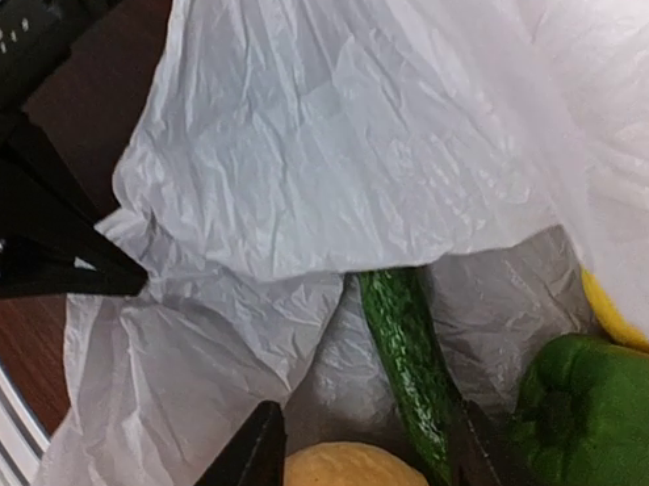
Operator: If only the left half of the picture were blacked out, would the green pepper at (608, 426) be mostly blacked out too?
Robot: no
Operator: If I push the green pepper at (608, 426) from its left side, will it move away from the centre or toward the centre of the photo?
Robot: away from the centre
